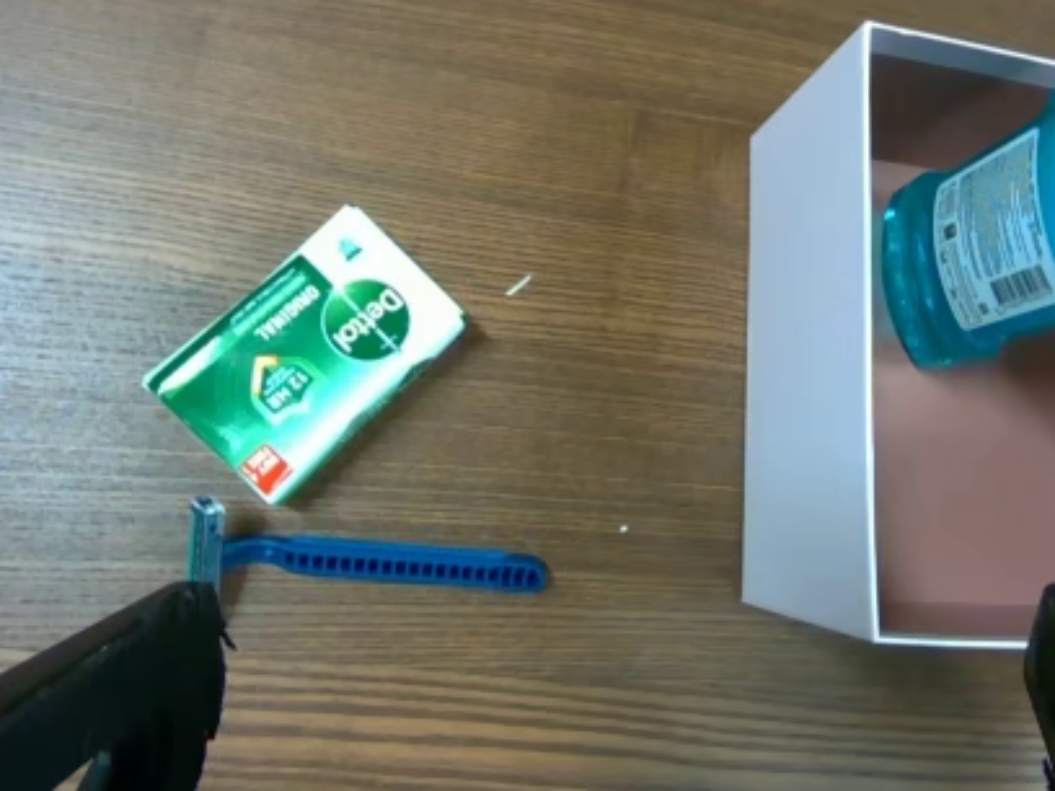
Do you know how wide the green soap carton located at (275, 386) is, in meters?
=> Looks like 0.054 meters.
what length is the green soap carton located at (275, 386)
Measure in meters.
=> Best guess, 0.085 meters.
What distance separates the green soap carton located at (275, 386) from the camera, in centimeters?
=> Approximately 26.3 centimeters.
